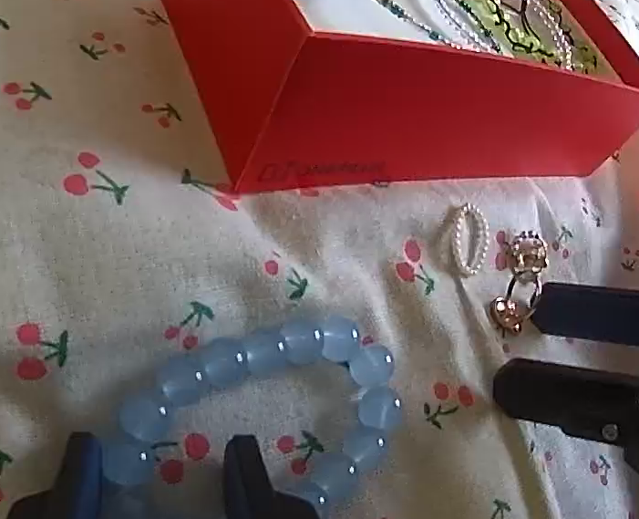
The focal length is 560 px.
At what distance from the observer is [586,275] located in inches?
8.22

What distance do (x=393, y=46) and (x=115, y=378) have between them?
9.5cm

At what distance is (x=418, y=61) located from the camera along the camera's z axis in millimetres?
128

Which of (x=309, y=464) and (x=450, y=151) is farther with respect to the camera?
(x=450, y=151)

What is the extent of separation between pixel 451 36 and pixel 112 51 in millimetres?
110

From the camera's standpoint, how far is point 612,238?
225mm

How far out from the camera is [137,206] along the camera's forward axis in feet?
0.411

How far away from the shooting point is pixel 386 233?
0.167 m

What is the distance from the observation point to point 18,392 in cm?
10.0

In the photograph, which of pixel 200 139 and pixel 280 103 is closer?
pixel 280 103

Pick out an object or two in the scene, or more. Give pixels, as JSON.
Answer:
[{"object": "blue bead bracelet", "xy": [257, 413]}]

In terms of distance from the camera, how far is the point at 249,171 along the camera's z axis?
0.145 meters

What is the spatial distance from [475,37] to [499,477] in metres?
0.136

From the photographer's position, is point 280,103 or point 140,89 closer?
point 280,103

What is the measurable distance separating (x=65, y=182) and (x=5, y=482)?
68 millimetres

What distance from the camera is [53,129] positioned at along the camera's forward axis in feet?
0.404

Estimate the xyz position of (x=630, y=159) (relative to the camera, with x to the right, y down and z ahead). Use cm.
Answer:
(16.4, -5.3, 25.4)

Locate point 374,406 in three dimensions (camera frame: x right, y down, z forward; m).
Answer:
(0.015, 0.037, 0.142)
